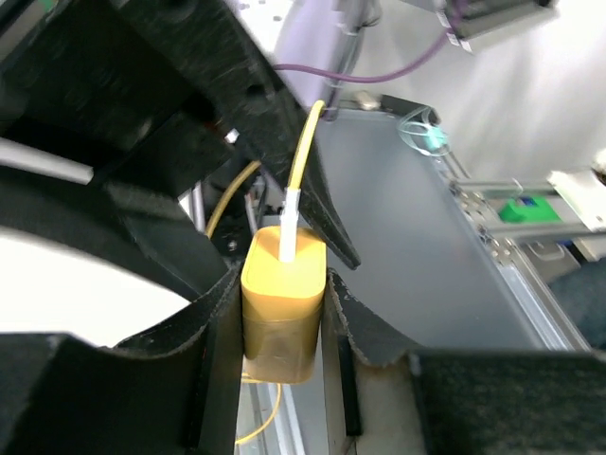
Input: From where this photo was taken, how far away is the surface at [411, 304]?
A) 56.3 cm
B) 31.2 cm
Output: A) 56.3 cm
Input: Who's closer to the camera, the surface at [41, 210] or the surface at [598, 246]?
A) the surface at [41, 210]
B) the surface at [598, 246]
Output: A) the surface at [41, 210]
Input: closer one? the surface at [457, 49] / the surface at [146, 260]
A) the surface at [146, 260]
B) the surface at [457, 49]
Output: A) the surface at [146, 260]
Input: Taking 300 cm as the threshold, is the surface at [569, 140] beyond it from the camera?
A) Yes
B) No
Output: B) No
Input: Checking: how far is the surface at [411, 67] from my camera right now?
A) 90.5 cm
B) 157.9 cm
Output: A) 90.5 cm
